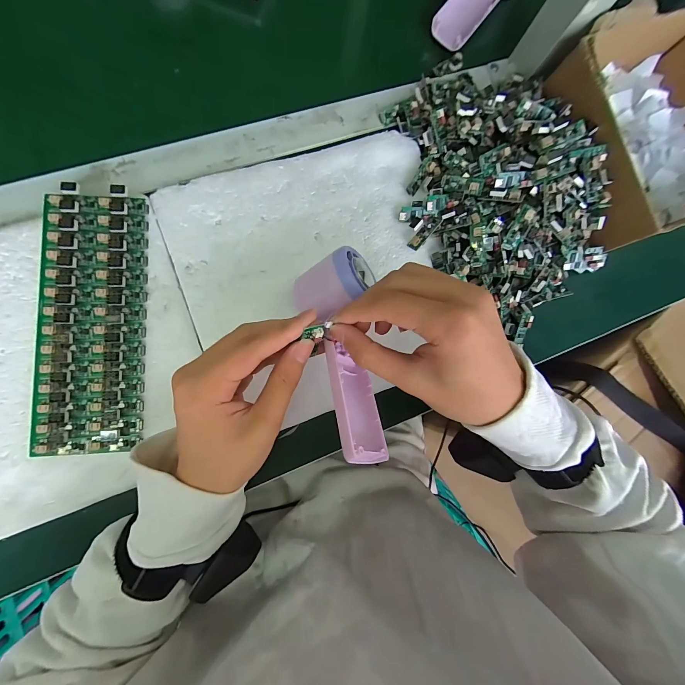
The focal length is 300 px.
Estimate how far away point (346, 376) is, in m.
0.198
